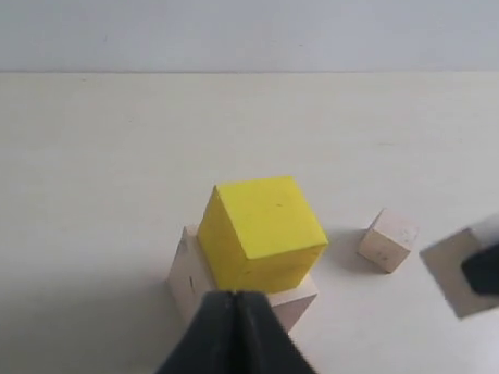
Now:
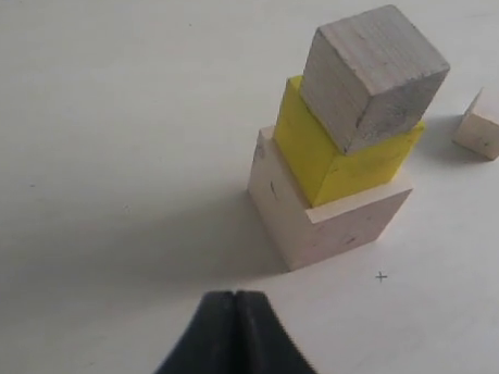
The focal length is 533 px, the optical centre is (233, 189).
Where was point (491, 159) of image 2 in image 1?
[389, 272]
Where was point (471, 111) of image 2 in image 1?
[373, 227]
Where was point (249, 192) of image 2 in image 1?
[168, 284]
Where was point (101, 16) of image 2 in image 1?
[46, 102]
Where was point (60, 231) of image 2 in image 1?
out of view
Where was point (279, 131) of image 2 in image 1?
[203, 230]
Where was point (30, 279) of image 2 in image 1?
out of view
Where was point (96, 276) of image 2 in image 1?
[3, 358]
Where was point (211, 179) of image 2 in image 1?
[133, 268]
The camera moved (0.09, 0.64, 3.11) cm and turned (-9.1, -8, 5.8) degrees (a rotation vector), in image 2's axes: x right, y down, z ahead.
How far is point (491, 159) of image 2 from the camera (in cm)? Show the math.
Match in image 1: (389, 272)
Lens distortion: small
With the camera's turn undone = (389, 272) rotated by (9.1, 8, -5.8) degrees = (476, 168)
Disparity in x = 476 - 491 = -15 px
Pixels from centre = 476 - 233 = 243 px
Depth = (focal length × move right - pixels from centre × move ahead) / disparity = (533 × 0.09 - 243 × 3.11) / (-15) = (47.97 - 755.73) / (-15) = -707.76 / (-15) = 47.2 cm
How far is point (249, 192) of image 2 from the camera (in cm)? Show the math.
Match in image 1: (168, 284)
Lens distortion: small
With the camera's turn undone = (168, 284) rotated by (9.1, 8, -5.8) degrees = (249, 200)
Disparity in y = 200 - 192 = 8 px, too small to triangulate
Depth ≈ 43.6 cm
